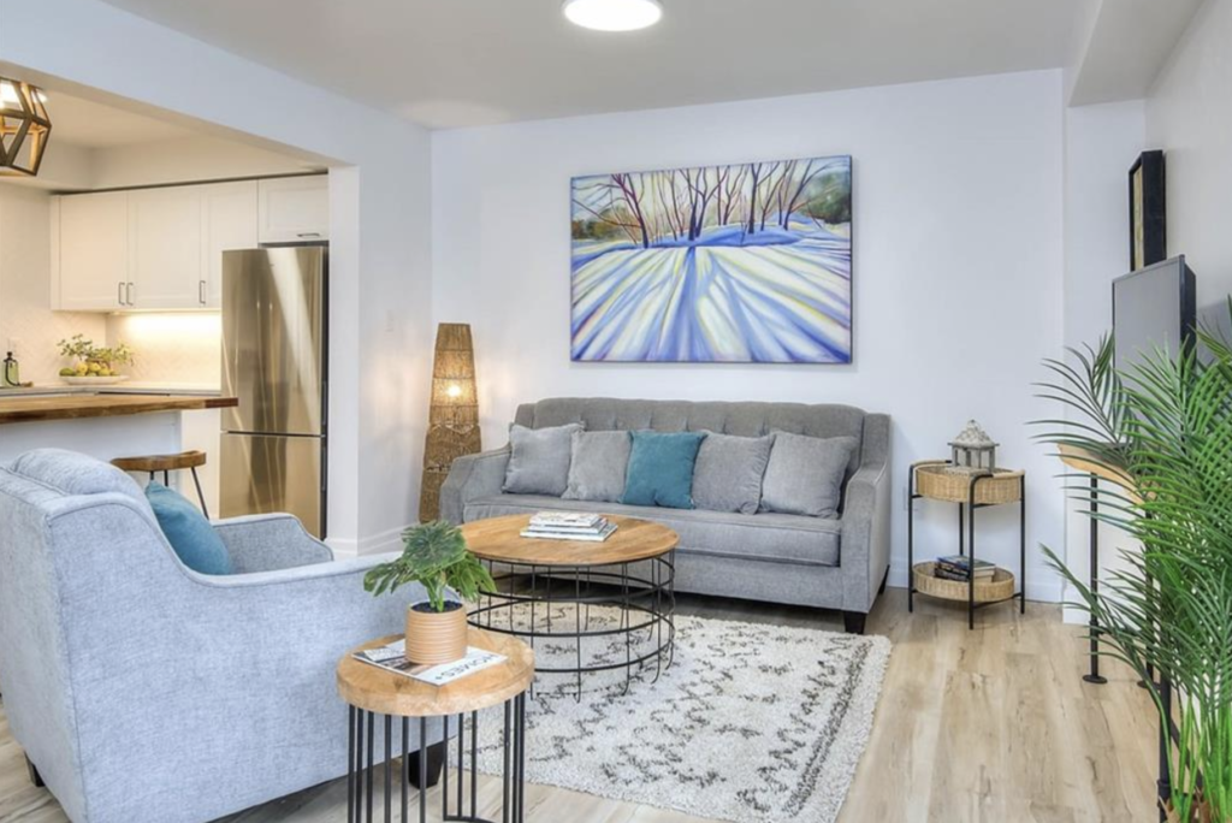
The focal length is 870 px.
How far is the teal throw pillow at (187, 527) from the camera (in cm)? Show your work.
Opposite edges: (154, 480), (218, 575)
Physical span ≈ 27.0 cm
Span in the image = √((218 - 154)² + (575 - 480)²) = 115 px
Depth = focal length · physical span / span in the image = 870 · 27.0 / 115 = 204.3 cm
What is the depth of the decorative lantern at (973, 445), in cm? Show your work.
Opposite edges: (973, 419), (973, 470)
Physical span ≈ 23.2 cm
Span in the image = 470 - 419 = 51 px
Depth = focal length · physical span / span in the image = 870 · 23.2 / 51 = 395.8 cm
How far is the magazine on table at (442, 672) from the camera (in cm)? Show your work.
Opposite edges: (356, 652), (490, 667)
Physical span ≈ 27.0 cm
Span in the image = √((490 - 356)² + (667 - 652)²) = 135 px
Depth = focal length · physical span / span in the image = 870 · 27.0 / 135 = 174.0 cm
